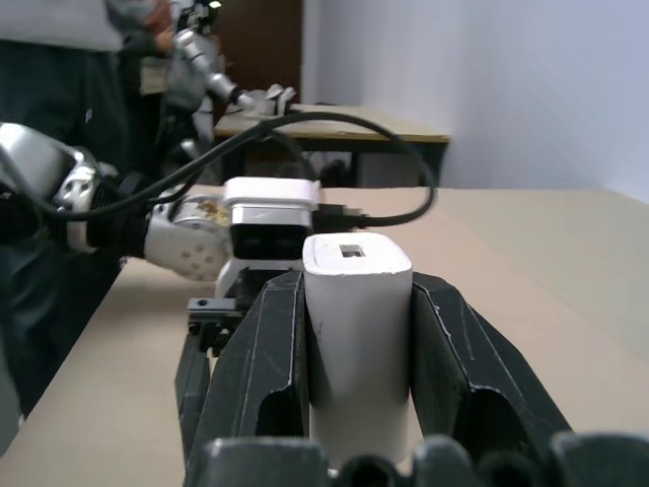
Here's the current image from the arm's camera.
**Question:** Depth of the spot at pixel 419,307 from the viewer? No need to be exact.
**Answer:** around 79mm

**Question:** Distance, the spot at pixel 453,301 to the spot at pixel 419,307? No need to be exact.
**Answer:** around 7mm

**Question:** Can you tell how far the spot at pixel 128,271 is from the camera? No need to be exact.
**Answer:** around 400mm

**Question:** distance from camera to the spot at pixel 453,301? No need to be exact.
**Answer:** around 75mm

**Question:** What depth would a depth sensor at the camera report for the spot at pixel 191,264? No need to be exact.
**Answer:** around 311mm

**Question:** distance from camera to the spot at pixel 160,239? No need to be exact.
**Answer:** around 300mm

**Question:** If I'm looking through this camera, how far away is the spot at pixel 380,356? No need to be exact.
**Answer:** around 80mm

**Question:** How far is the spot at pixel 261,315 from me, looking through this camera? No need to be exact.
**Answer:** around 73mm

